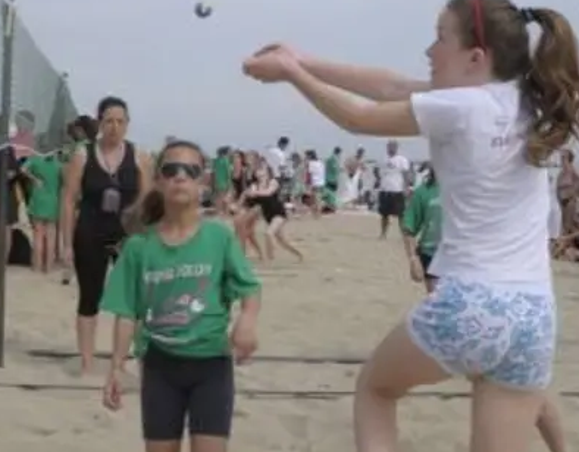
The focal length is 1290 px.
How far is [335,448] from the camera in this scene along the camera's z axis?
5.75m

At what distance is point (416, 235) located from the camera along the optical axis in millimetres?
7397

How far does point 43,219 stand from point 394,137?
9918 mm

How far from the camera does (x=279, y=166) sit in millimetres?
25245

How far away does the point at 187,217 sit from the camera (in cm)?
396

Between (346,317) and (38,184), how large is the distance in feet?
12.9

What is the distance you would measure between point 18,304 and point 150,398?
6642 mm

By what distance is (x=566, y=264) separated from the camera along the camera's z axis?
17181 mm

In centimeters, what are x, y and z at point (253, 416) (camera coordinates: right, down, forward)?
(-18, 93, 627)

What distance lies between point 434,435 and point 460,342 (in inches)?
118

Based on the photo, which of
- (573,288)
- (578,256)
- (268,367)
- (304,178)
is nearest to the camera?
(268,367)

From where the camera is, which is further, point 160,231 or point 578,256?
point 578,256

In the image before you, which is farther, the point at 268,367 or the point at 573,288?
the point at 573,288

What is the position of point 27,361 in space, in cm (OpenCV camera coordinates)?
(-156, 81, 762)

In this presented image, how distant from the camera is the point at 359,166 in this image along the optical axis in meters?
34.0

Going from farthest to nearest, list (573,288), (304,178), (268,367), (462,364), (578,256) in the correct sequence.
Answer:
(304,178) → (578,256) → (573,288) → (268,367) → (462,364)

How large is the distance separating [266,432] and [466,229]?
303 cm

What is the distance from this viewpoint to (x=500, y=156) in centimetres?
309

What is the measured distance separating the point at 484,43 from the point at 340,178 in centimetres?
2998

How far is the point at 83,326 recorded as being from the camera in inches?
285

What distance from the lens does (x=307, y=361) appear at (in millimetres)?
7997

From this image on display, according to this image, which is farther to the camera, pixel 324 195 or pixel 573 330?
pixel 324 195

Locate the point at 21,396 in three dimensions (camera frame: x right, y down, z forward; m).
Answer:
(-1.37, 0.87, 6.52)
